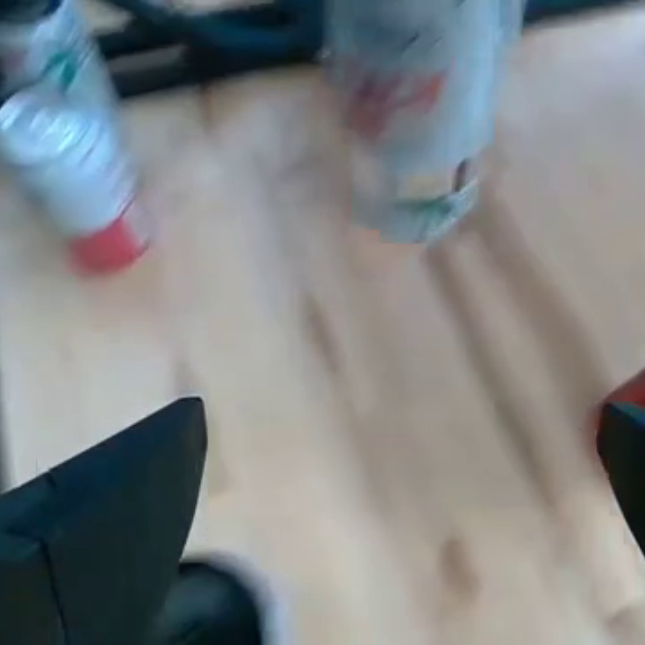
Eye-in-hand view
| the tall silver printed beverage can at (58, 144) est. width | 6.3 centimeters. |
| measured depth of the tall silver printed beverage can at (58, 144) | 33.1 centimeters. |
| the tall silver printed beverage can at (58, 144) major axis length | 12.8 centimeters. |
